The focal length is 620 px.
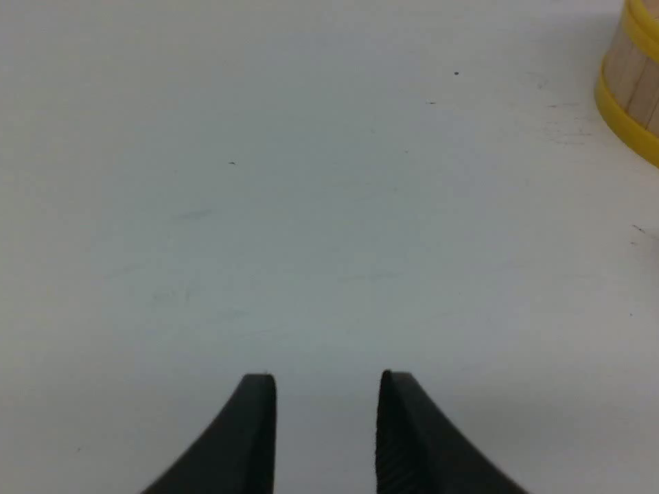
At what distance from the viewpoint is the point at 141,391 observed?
0.808 feet

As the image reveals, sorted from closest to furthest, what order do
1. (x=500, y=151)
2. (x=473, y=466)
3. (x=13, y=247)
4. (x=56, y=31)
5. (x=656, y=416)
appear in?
1. (x=473, y=466)
2. (x=656, y=416)
3. (x=13, y=247)
4. (x=500, y=151)
5. (x=56, y=31)

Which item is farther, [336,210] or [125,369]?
[336,210]

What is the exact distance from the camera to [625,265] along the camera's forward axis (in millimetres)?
307

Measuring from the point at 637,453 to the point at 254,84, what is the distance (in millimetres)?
324

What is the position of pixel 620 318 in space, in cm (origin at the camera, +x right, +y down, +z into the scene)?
(12.9, 3.2, 28.1)

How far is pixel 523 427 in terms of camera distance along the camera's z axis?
0.239 meters

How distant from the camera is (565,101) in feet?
1.391

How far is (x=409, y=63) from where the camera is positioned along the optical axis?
46.2 centimetres

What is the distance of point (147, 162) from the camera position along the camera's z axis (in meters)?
0.364

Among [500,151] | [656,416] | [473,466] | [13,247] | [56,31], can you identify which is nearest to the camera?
[473,466]

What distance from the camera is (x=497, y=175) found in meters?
0.361

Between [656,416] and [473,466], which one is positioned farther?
[656,416]

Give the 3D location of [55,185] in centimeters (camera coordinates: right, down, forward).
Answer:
(-15.4, -3.5, 34.6)

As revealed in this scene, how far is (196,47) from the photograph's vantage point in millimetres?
477

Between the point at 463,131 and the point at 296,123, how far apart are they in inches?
4.14

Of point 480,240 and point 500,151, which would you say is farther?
point 500,151

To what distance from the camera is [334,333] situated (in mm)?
271

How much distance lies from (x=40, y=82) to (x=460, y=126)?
292 millimetres

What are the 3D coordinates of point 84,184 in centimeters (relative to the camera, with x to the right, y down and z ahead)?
(-13.9, -3.6, 34.7)

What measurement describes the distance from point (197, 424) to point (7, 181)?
20.4 cm

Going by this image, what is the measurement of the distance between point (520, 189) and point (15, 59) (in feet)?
1.228

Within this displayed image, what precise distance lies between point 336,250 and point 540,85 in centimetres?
22.4
